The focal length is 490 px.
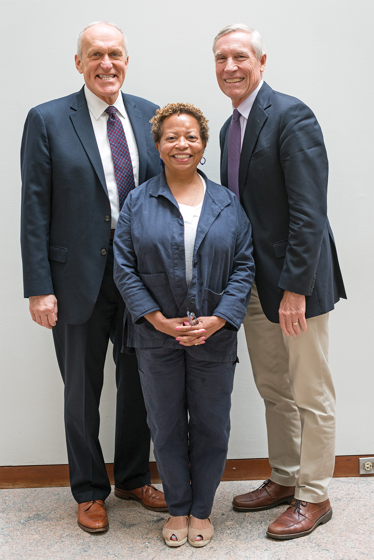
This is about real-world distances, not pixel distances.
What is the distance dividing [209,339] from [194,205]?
53 cm

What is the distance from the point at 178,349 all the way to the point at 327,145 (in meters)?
1.28

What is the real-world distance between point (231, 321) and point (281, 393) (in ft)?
1.99

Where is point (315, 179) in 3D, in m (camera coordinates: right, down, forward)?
(0.49, -0.38, 1.86)

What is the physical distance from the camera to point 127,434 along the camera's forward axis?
234cm

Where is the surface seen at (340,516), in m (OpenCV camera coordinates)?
(0.69, 1.06, 2.21)

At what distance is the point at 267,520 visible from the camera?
219 centimetres

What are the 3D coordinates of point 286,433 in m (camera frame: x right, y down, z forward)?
(0.46, 0.71, 2.26)

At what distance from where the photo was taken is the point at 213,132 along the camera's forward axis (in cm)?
244

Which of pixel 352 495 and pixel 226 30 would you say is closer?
pixel 226 30

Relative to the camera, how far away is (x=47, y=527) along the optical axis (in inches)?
86.6

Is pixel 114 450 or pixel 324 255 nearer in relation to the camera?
pixel 324 255

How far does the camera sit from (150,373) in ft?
6.38

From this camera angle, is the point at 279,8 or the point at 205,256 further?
the point at 279,8

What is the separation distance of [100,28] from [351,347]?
75.5 inches

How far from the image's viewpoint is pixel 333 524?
7.05ft

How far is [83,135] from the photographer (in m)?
2.01

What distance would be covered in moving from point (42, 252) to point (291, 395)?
4.17 feet

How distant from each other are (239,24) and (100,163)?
2.57 feet

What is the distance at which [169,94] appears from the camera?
2391mm

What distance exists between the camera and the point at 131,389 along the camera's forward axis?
7.51ft
